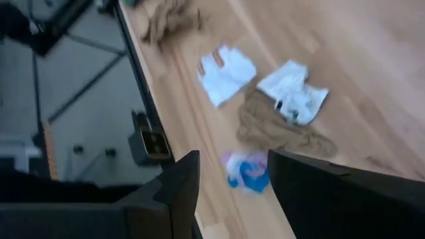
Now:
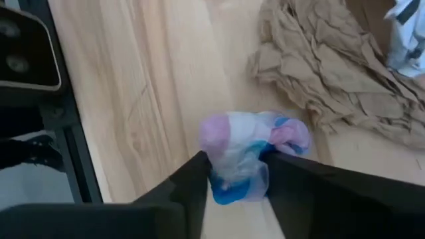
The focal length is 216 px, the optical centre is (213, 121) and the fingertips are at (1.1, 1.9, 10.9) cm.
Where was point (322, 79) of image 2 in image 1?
[266, 133]
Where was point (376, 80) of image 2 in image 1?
[289, 129]
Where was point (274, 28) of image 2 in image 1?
[243, 118]
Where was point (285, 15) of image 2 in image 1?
[246, 113]
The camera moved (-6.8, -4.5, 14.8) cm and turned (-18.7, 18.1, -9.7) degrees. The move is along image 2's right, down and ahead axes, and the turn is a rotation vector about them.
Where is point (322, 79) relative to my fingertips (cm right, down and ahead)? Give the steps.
Same point in image 1: (266, 133)
Lens distortion: small
Corrected for the turn = (266, 133) rotated by (18.7, -18.1, 9.7) degrees = (200, 64)
Disparity in x = 200 - 322 = -122 px
Pixels from centre = 200 - 213 = -13 px
Depth = (focal length · move right - pixels from centre · move ahead) / disparity = (216 · (-6.8) - (-13) · 14.8) / (-122) = (-1468.8 - (-192.4)) / (-122) = -1276.4 / (-122) = 10.5 cm
Right of the camera = (x - centre x) · depth / focal length = (322 - 213) · 10.5 / 216 = 5.3 cm
Down from the camera = (y - centre y) · depth / focal length = (79 - 121) · 10.5 / 216 = -2.0 cm
From the fingertips = (right, down, depth) - fingertips = (5.3, -2.0, 10.5) - (1.1, 1.9, 10.9) = (4.2, -3.9, -0.4) cm
Would the fingertips close on that exact spot? no
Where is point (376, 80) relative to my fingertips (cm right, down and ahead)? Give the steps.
Same point in image 1: (289, 129)
Lens distortion: small
Corrected for the turn = (289, 129) rotated by (18.7, -18.1, 9.7) degrees = (223, 65)
Disparity in x = 223 - 376 = -153 px
Pixels from centre = 223 - 213 = 10 px
Depth = (focal length · move right - pixels from centre · move ahead) / disparity = (216 · (-6.8) - 10 · 14.8) / (-153) = (-1468.8 - 148) / (-153) = -1616.8 / (-153) = 10.6 cm
Right of the camera = (x - centre x) · depth / focal length = (376 - 213) · 10.6 / 216 = 8.0 cm
Down from the camera = (y - centre y) · depth / focal length = (80 - 121) · 10.6 / 216 = -2.0 cm
From the fingertips = (right, down, depth) - fingertips = (8.0, -2.0, 10.6) - (1.1, 1.9, 10.9) = (6.9, -3.9, -0.3) cm
Would the fingertips close on that exact spot? no
